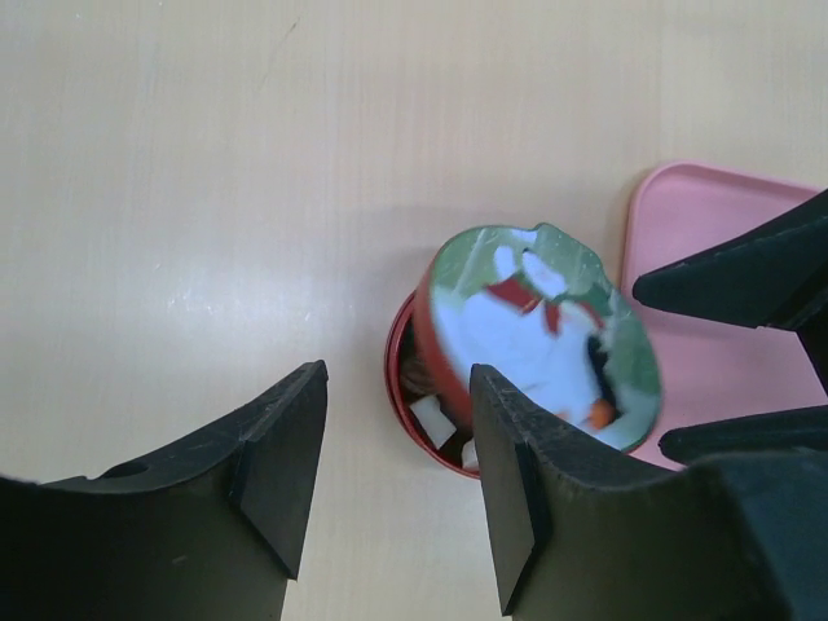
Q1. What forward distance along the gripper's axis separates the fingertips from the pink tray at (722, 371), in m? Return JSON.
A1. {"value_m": 0.077}

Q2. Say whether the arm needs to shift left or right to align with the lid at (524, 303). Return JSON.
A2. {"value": "right"}

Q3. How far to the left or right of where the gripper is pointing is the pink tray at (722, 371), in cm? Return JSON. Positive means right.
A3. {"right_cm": 18.4}

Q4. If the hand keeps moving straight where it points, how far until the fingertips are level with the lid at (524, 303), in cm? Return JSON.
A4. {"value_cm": 6.5}

